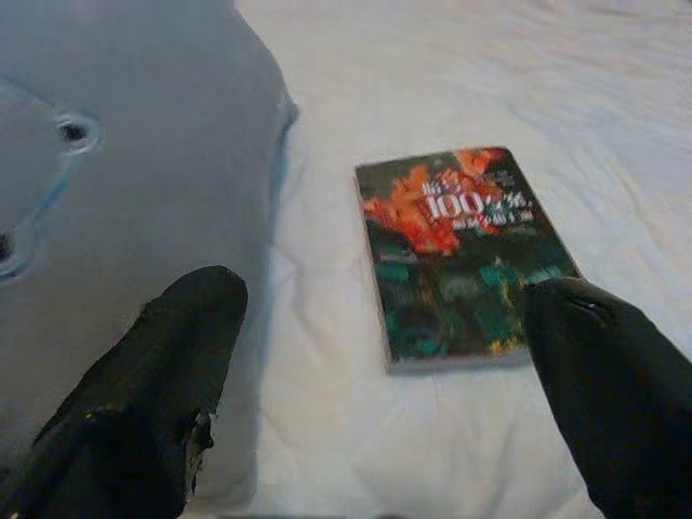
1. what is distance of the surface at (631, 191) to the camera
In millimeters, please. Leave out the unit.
392
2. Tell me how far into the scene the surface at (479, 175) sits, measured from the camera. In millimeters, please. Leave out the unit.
379
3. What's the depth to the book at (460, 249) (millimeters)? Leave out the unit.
328
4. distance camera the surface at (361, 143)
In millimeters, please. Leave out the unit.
447
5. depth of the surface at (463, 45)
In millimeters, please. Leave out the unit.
617
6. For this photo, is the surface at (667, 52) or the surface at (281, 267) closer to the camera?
surface at (281, 267)
